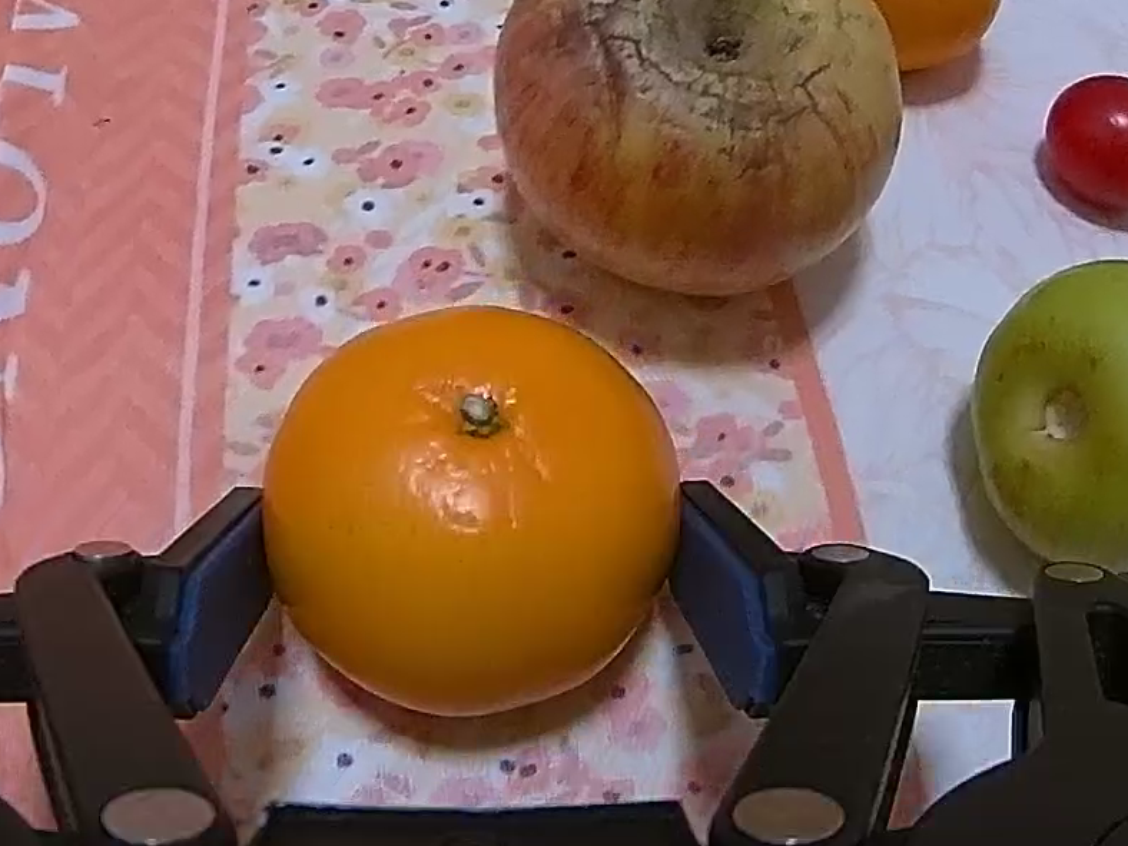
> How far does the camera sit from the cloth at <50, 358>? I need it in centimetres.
18.9 centimetres
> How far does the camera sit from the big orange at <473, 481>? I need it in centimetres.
12.4 centimetres
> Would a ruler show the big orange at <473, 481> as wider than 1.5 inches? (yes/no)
yes
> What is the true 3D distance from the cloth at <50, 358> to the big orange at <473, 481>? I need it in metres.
0.103 metres
